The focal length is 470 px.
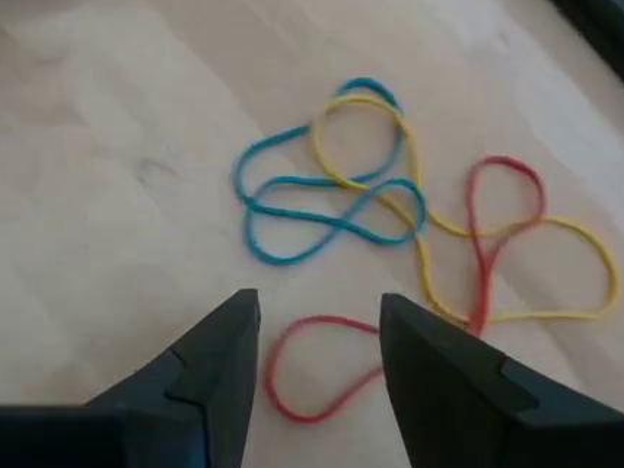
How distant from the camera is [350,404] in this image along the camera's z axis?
0.525 ft

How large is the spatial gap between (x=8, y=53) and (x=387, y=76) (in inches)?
5.49

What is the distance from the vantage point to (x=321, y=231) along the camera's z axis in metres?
0.17

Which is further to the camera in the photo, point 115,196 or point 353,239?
point 353,239

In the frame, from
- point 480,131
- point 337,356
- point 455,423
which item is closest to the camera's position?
point 455,423

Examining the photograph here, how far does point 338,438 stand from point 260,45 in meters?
0.14

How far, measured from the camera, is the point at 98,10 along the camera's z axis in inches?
6.41

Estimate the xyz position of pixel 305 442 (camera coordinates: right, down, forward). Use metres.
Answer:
(-0.002, 0.067, 0.153)

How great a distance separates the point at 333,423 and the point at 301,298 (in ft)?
0.14

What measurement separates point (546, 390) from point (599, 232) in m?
0.17

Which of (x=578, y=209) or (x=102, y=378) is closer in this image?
(x=102, y=378)

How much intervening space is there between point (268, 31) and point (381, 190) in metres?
0.08

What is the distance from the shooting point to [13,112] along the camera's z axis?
146mm

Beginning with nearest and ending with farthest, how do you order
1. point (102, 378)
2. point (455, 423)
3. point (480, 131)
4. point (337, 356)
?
1. point (455, 423)
2. point (102, 378)
3. point (337, 356)
4. point (480, 131)

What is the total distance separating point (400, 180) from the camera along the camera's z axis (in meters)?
0.18

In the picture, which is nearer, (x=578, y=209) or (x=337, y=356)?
(x=337, y=356)

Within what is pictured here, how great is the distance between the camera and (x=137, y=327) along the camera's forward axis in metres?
0.14

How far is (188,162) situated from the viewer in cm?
16.1

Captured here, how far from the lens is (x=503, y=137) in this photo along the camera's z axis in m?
0.21

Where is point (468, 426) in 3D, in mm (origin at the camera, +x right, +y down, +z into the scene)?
(22, 28, 69)

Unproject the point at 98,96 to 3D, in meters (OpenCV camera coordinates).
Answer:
(-0.073, -0.047, 0.156)

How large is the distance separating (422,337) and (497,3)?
0.20m

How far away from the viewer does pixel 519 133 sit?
209mm
